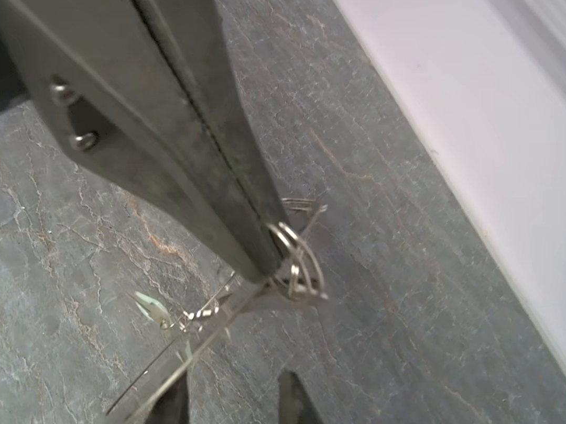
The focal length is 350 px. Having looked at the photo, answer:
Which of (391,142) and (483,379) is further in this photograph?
(391,142)

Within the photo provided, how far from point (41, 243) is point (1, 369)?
100 mm

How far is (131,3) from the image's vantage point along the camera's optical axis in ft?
0.226

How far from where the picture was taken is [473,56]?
1.787ft

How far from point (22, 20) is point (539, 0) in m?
0.591

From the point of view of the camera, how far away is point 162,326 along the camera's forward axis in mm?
320

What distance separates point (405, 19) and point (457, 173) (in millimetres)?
251

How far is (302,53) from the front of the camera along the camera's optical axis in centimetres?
56.5

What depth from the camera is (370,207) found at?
1.611ft

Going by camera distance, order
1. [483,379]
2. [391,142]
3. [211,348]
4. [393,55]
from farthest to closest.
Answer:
[393,55]
[391,142]
[483,379]
[211,348]

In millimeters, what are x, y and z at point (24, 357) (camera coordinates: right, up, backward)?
(-210, -111, -264)

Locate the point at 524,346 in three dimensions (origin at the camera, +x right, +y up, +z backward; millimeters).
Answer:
(299, -158, -507)

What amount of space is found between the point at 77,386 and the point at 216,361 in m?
0.119

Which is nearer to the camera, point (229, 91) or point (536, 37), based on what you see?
point (229, 91)

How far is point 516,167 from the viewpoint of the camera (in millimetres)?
538

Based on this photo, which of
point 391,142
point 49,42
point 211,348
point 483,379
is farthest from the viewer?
point 391,142

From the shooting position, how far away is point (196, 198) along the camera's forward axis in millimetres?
78

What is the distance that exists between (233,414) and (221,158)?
1.003ft

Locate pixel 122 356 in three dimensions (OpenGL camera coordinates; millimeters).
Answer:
(-141, -118, -297)

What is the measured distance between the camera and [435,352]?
0.444 meters

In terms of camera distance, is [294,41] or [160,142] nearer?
[160,142]

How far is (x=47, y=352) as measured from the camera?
27.2 centimetres
